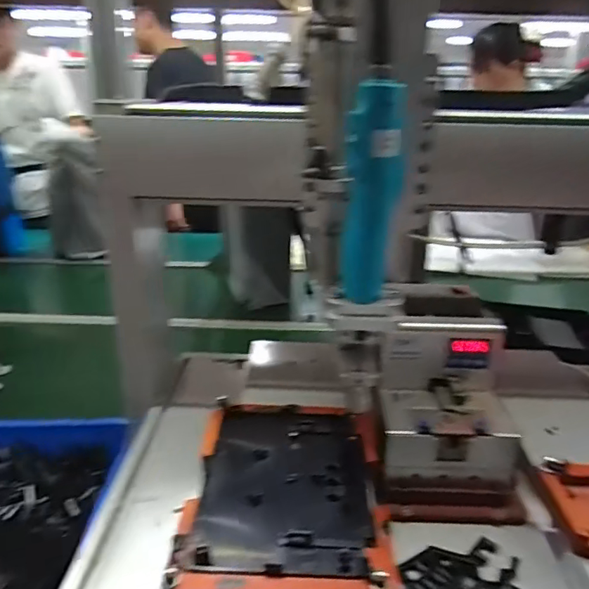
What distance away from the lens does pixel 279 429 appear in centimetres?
50.1

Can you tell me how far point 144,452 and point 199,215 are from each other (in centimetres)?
165.6

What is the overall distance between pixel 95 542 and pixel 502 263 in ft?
5.136

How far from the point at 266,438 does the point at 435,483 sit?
6.57 inches

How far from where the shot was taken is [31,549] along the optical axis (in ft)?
1.752

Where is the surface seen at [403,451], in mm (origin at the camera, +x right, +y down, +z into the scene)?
(102, 146, 486)

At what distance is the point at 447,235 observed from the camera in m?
1.222

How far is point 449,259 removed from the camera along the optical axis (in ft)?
4.270

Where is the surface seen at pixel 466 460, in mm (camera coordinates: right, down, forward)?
(160, 155, 486)

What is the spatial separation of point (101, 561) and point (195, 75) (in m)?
1.908

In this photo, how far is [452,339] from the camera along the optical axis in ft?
1.753

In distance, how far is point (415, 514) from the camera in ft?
1.587

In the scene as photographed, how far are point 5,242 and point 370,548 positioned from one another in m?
1.713

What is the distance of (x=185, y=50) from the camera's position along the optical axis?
6.664ft

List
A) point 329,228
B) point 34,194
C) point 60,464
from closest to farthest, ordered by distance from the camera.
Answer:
point 329,228, point 60,464, point 34,194

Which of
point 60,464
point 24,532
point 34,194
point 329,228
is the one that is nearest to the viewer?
point 329,228

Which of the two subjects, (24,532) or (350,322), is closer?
(350,322)

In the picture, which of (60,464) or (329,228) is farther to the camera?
(60,464)

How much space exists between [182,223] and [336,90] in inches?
70.74

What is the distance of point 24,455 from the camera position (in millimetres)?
665

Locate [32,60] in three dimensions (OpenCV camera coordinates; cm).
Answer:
(-89.3, -79.9, 177.9)

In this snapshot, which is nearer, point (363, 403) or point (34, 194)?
point (363, 403)

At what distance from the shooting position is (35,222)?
174.0 cm
